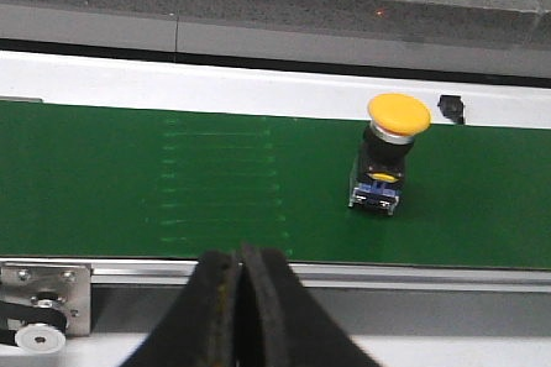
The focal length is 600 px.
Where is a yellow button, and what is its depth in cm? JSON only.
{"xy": [402, 115], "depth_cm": 36.7}
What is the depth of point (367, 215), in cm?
40.0
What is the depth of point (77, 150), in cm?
41.9
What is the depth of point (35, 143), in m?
0.419
